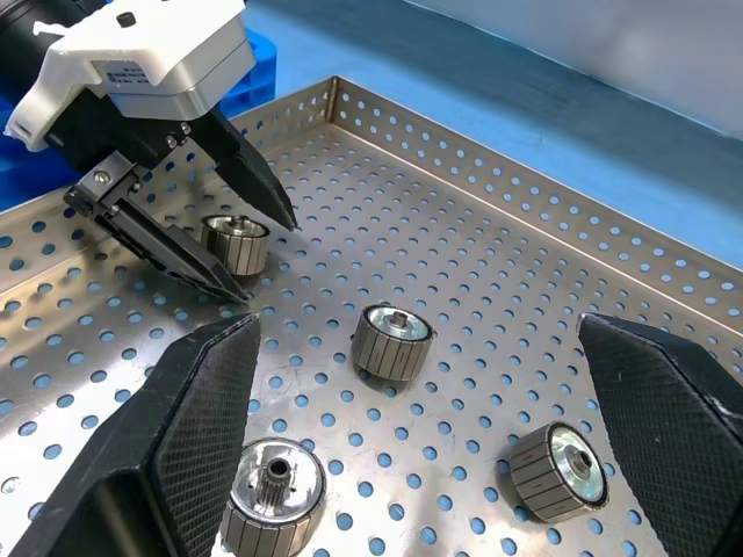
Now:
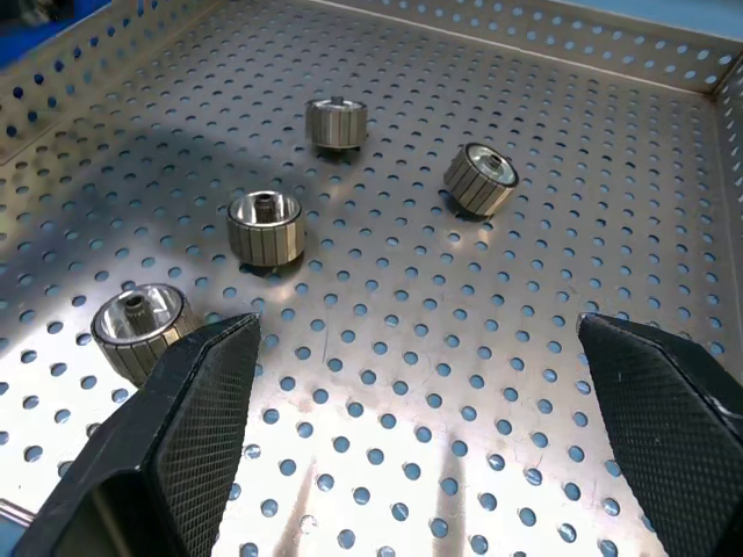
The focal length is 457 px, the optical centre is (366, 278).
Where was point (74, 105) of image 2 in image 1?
[101, 235]
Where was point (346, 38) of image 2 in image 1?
[421, 213]
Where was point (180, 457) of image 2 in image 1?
on the gripper
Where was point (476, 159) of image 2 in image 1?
[559, 452]
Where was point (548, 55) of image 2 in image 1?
[642, 282]
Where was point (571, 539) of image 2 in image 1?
out of view
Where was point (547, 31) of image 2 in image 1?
[646, 259]
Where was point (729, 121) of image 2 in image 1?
out of view
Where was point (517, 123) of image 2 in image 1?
hidden
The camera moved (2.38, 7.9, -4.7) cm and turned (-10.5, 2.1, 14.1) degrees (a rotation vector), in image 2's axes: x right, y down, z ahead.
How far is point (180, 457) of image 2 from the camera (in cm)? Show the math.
In image 1: it moves with the camera, so can't triangulate
Depth: about 6.1 cm
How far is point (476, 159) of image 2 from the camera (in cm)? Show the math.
In image 1: (559, 452)
Lens distortion: small
Without the rotation = (559, 452) rotated by (10.5, -2.1, -14.1) degrees = (557, 314)
Shift in y = 314 - 159 = 155 px
Pixels from centre = 314 - 278 = 36 px
Depth = (focal length * move down - pixels from centre * move ahead) / shift = (457 * 7.9 - 36 * (-4.7)) / 155 = (3610.3 - (-169.2)) / 155 = 3779.5 / 155 = 24.4 cm
